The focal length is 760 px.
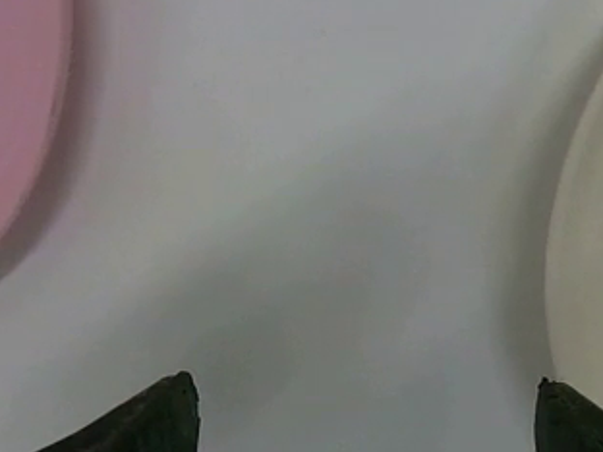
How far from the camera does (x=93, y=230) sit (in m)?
0.231

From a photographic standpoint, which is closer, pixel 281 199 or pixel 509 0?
pixel 509 0

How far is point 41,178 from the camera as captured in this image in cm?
23.1

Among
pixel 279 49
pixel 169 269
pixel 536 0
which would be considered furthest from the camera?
pixel 169 269

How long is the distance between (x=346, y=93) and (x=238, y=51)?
3.0 cm

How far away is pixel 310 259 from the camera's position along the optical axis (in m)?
0.213

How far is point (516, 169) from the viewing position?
19.1cm

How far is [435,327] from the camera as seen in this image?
207 millimetres

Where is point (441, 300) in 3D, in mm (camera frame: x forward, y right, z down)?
(205, 39, 20)

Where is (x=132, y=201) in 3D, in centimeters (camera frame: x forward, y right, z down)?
(22.5, -4.7, -0.6)

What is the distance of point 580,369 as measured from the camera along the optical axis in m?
0.197

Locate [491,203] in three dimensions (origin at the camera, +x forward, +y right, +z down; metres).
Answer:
(0.195, 0.050, -0.006)

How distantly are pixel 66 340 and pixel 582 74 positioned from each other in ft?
0.558

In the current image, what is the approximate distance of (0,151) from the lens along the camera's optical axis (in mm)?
224

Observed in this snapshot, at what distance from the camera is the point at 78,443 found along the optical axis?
0.108m

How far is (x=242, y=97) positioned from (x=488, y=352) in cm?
9.6

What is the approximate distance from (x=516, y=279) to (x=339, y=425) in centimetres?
7.0

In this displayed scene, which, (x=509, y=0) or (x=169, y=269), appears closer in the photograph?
(x=509, y=0)

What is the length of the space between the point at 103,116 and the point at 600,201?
0.445 ft

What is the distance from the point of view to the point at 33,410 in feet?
0.834

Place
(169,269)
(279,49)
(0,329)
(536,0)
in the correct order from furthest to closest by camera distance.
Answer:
(0,329), (169,269), (279,49), (536,0)
